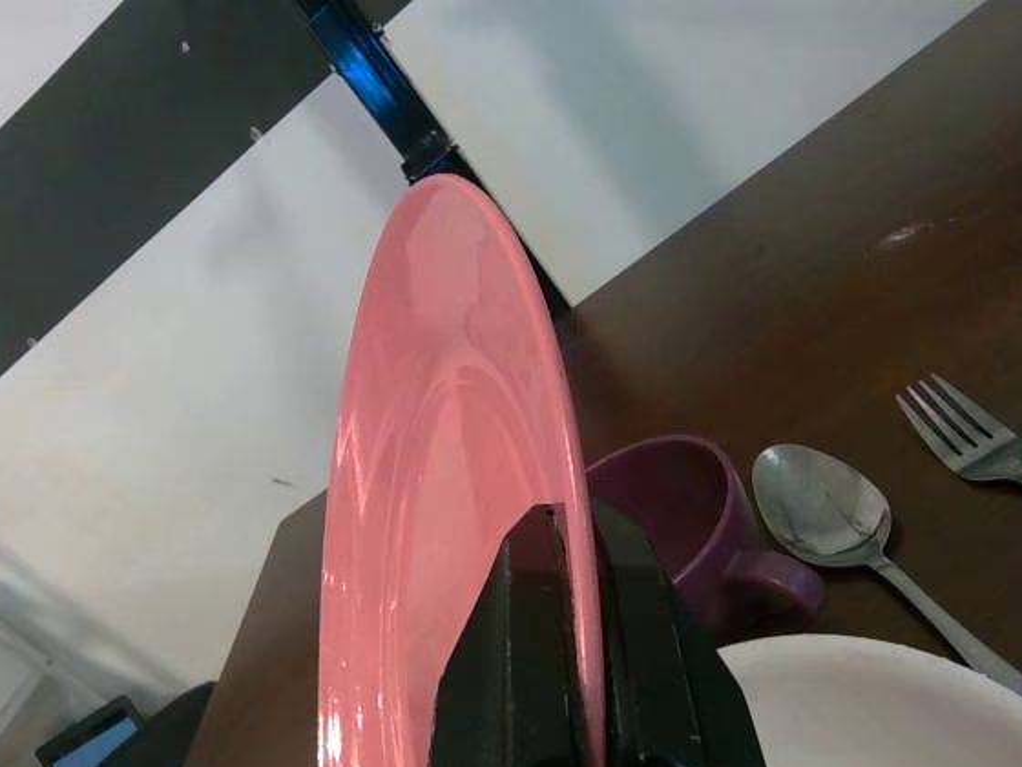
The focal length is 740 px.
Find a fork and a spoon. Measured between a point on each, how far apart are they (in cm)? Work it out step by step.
Fork: at (975, 441), depth: about 25.7 cm
Spoon: at (829, 521), depth: about 26.4 cm
Gap in the image plane: about 5.6 cm
Depth gap = 26.4 - 25.7 = 0.7 cm
Total distance = sqrt(gap in the image plane^2 + depth gap^2) = sqrt(5.6^2 + 0.7^2) = 5.6 cm
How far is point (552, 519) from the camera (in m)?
0.094
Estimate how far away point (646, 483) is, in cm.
28.3
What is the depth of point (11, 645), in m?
1.328
